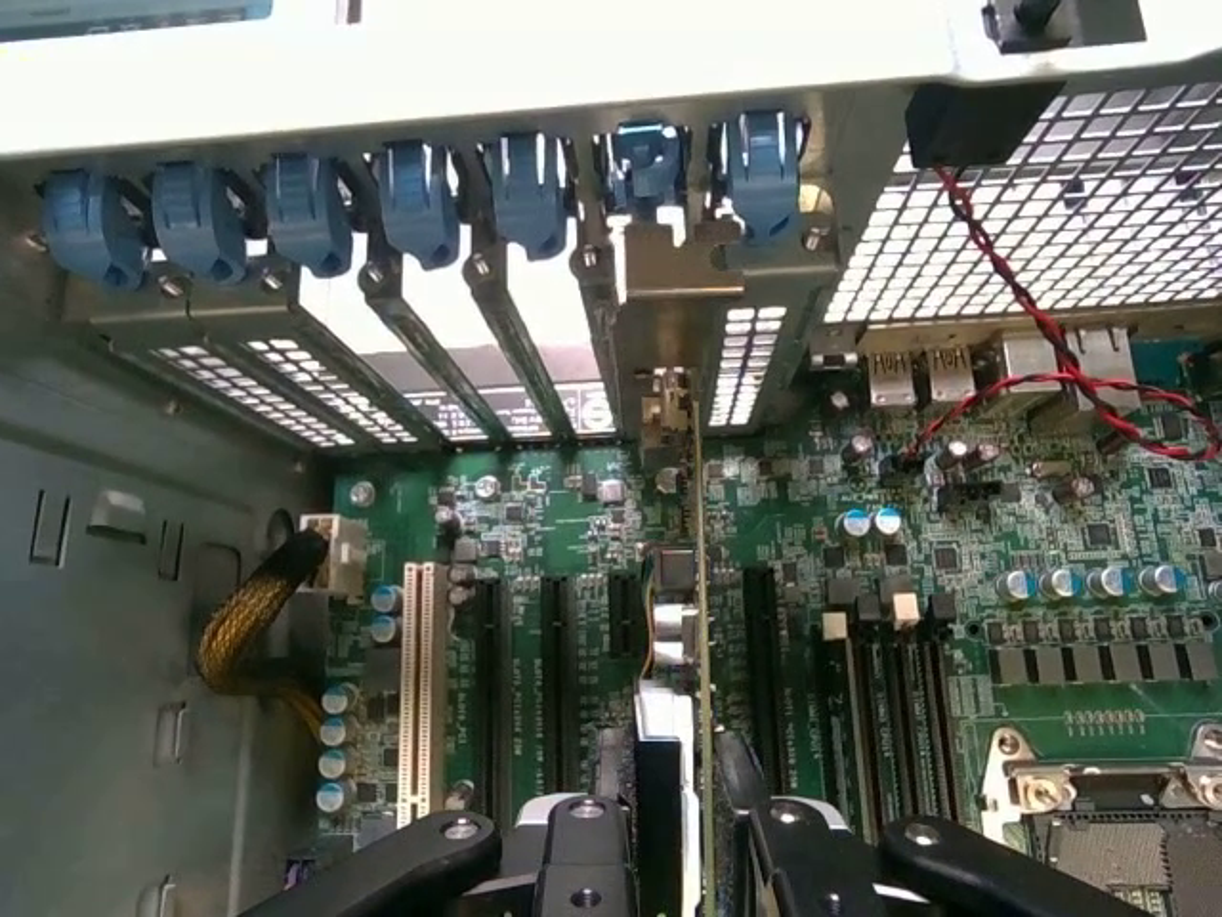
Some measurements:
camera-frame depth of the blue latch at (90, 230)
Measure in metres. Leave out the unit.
0.13
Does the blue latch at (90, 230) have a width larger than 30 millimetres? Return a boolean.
false
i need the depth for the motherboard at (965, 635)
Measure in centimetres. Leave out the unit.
22
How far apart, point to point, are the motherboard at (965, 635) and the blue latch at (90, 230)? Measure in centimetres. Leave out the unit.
24
